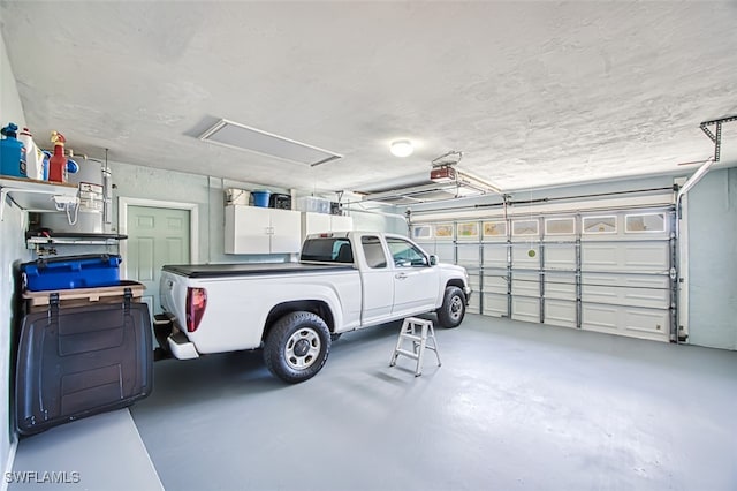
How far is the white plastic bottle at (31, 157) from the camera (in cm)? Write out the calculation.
Edges: (27, 127), (37, 180)
Physical size ≈ 28.2 cm
Size in pixels = √((37 − 27)² + (180 − 127)²) = 54 px
Focal length ≈ 310 px
Depth = focal length × physical size ÷ size in pixels = 310 × 28.2 ÷ 54 = 161.9 cm
